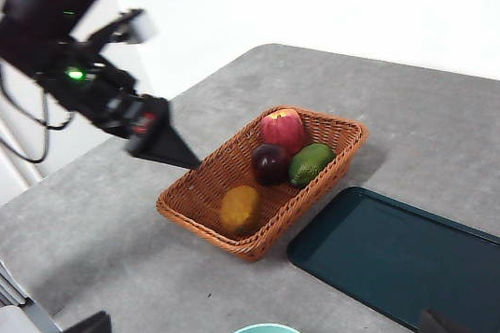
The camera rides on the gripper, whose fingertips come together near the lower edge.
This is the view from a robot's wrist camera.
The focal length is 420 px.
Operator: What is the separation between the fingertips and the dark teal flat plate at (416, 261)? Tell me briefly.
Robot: About 42.5 cm from the dark teal flat plate at (416, 261).
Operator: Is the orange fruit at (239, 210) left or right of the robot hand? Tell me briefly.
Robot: Left.
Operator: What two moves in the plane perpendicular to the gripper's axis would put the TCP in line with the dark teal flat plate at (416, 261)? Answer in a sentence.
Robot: The in-plane displacement from the gripper axis to the dark teal flat plate at (416, 261) amounts to 18.2 cm to the right and 15.5 cm down.
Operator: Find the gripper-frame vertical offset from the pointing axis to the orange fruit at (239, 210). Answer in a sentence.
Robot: The gripper's vertical error to the orange fruit at (239, 210), expressed in its own frame, is 11.3 cm down.
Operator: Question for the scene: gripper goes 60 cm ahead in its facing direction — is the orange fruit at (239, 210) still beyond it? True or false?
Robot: False
